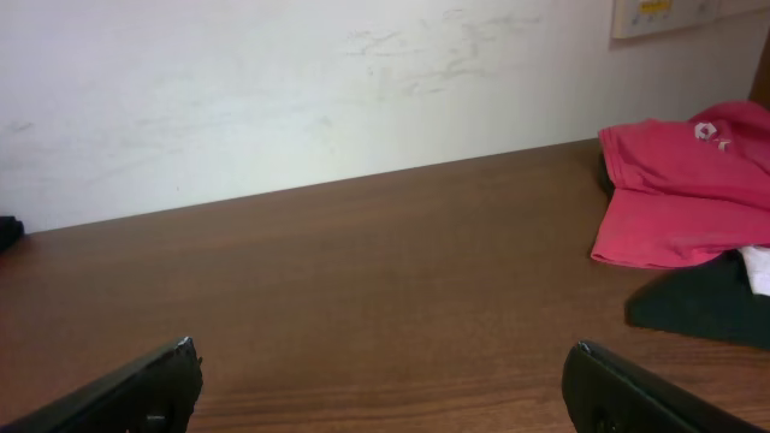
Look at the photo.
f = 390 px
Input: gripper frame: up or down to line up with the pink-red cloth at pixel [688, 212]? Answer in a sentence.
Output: For pointing at the pink-red cloth at pixel [688, 212], the required vertical shift in the gripper's own frame is down.
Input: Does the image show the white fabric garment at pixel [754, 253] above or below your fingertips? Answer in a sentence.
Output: The white fabric garment at pixel [754, 253] appears above the fingertips in the image.
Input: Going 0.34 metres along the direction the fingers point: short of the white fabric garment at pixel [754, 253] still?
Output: no
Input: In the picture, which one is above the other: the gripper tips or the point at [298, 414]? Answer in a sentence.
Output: The gripper tips appear above the point at [298, 414] in the picture.
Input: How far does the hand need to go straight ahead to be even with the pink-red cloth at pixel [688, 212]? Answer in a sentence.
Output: That'd be 0.270 metres.
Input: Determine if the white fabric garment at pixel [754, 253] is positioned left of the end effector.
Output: no
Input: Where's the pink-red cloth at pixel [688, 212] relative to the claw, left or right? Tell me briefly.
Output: Right, judging by the image.
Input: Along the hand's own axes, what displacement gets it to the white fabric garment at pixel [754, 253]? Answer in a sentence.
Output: Move the gripper 0.297 metres to the right, 0.085 metres down and 0.199 metres forward.
